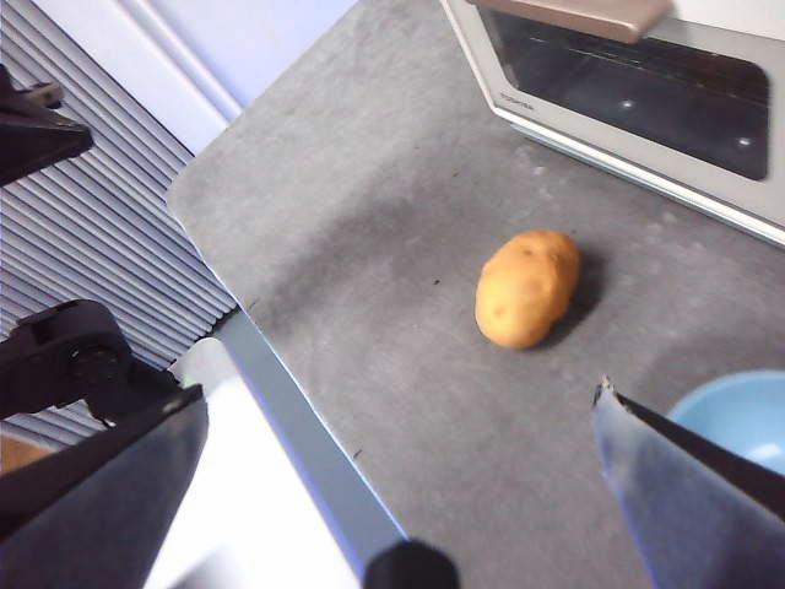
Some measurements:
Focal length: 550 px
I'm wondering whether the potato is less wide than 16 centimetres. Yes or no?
yes
